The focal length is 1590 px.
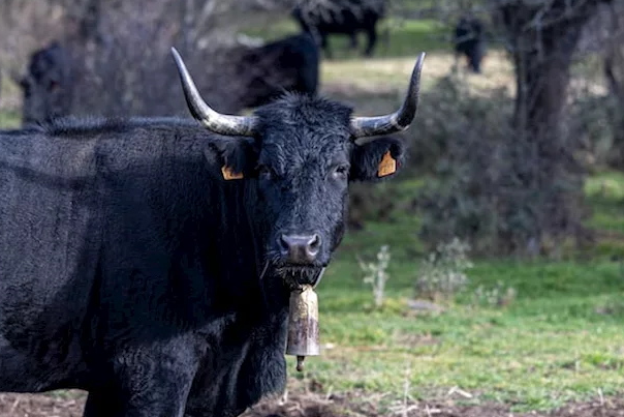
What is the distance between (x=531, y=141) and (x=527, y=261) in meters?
1.23

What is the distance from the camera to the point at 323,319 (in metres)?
12.6

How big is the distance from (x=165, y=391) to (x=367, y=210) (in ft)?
40.8

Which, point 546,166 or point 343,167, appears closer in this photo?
point 343,167

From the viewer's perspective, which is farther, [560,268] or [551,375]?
[560,268]

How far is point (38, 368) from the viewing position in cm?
631

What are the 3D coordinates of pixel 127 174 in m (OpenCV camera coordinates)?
(-0.76, -0.14, 6.54)

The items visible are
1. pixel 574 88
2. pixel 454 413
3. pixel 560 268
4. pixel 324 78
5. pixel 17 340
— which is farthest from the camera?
pixel 324 78

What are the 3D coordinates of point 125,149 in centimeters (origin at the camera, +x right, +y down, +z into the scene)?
(-78, -25, 664)

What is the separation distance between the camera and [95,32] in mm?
21278

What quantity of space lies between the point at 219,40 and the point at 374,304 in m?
11.0

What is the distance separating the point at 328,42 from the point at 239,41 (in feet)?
34.5

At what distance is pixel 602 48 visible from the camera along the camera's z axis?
67.8 feet

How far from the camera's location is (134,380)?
20.5 feet

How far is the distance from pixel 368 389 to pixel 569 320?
10.7ft

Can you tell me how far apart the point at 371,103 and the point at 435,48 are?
33.0ft

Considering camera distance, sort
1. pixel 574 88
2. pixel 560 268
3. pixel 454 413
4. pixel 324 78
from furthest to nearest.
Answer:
1. pixel 324 78
2. pixel 574 88
3. pixel 560 268
4. pixel 454 413

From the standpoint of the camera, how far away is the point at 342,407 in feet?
30.8

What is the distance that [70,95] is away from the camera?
18.9m

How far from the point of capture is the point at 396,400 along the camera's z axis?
374 inches

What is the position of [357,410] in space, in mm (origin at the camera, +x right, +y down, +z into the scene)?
(268, 1182, 9340)

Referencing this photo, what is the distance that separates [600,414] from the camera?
366 inches

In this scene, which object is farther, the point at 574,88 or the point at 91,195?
the point at 574,88
